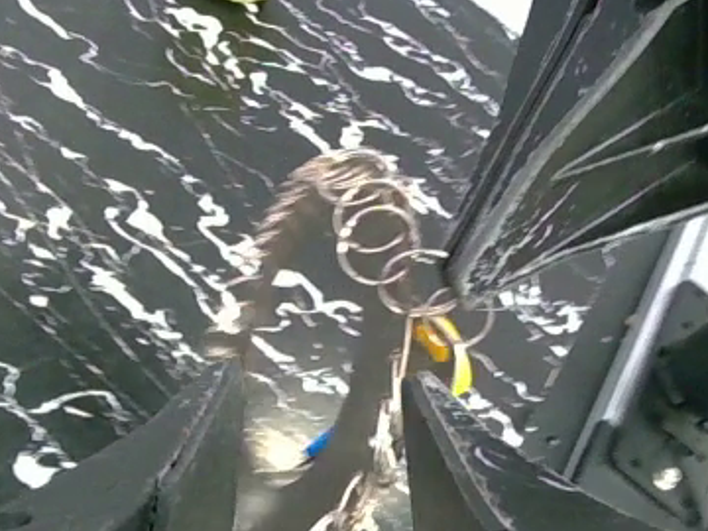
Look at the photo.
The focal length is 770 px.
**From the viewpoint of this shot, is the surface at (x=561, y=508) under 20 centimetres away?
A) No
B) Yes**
B) Yes

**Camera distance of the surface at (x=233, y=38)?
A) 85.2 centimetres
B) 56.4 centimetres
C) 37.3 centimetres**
B) 56.4 centimetres

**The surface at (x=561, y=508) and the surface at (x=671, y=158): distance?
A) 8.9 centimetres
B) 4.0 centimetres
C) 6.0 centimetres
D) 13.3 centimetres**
D) 13.3 centimetres

